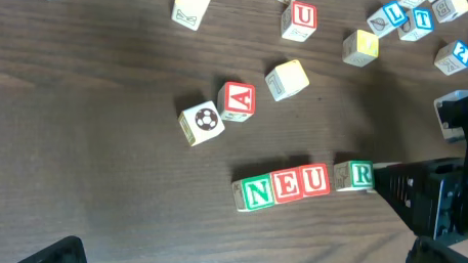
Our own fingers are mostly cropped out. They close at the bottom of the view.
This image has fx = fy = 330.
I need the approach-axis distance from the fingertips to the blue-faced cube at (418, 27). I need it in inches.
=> 14.8 in
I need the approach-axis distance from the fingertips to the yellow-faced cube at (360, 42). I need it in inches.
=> 12.8 in
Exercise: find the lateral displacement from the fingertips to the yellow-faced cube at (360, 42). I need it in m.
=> 0.136 m to the right
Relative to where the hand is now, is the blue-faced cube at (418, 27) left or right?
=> Right
